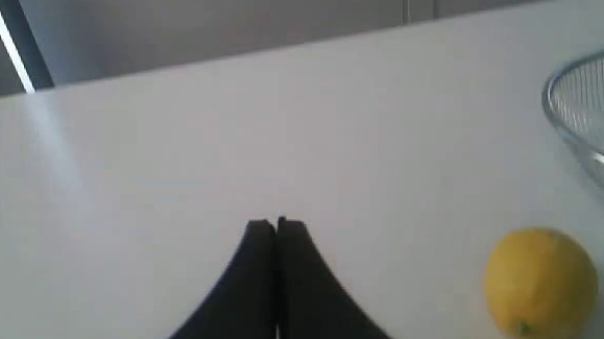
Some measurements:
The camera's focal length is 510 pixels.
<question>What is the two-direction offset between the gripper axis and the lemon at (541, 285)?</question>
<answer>right: 0.14 meters, down: 0.10 meters</answer>
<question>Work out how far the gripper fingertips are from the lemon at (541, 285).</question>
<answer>0.20 meters</answer>
